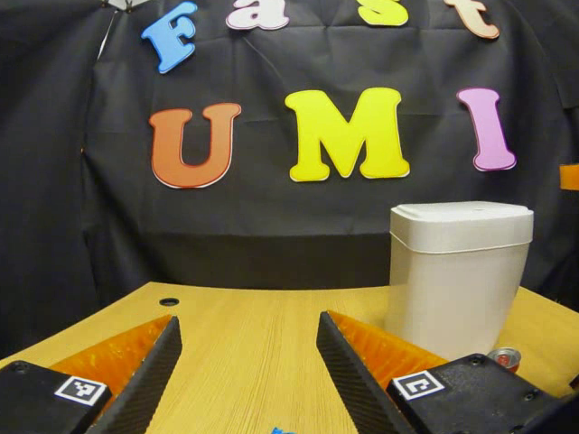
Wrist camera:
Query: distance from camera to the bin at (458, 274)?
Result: about 300 millimetres
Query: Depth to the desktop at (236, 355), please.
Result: about 427 millimetres
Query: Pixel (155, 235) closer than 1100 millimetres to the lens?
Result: yes
